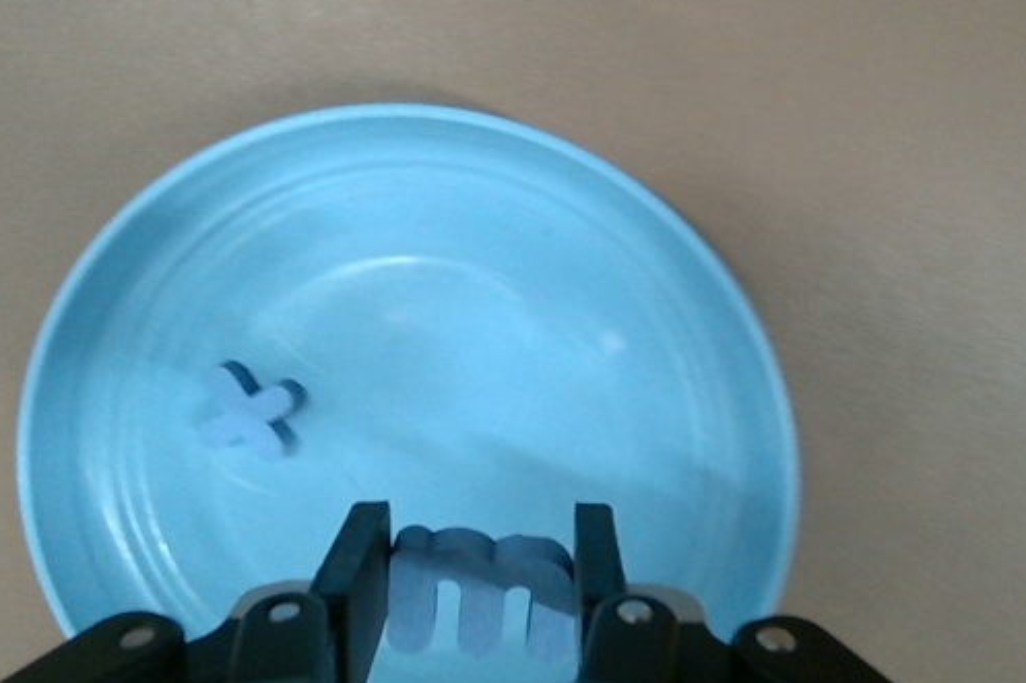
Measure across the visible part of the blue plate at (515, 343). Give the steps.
Real size ≈ 18.3 cm
Edges: (29, 369), (777, 369)
Size in pixels = 777 − 29 = 748 px
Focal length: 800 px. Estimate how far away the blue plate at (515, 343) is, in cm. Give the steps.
Distance from the camera = focal length × real size ÷ size in pixels = 800 × 18.3 ÷ 748 = 19.6 cm
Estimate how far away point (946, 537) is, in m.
0.233
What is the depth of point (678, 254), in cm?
19.4
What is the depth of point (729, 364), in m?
0.203
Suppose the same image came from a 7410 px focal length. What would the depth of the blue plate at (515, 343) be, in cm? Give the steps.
Distance from the camera = focal length × real size ÷ size in pixels = 7410 × 18.3 ÷ 748 = 181.3 cm
